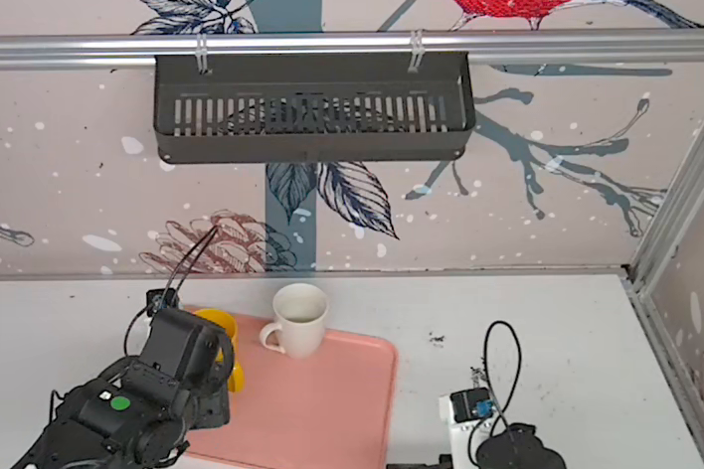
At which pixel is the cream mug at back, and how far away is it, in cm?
(298, 330), 106.3 cm
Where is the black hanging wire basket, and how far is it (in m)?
(243, 109), 1.080 m
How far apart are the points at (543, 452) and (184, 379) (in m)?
0.31
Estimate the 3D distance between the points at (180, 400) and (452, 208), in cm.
72.6
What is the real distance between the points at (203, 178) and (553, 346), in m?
0.62
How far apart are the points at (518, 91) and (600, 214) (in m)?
0.29
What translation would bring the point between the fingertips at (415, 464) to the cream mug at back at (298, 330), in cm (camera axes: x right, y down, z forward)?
-11.8, -15.3, 25.0
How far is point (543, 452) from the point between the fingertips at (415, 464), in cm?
22.6
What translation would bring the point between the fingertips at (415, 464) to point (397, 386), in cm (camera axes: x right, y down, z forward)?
3.1, -7.0, 27.0
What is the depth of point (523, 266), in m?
1.27
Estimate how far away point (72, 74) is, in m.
1.01
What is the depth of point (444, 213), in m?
1.19
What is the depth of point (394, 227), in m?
1.22
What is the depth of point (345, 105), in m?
1.09
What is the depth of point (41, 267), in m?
1.26
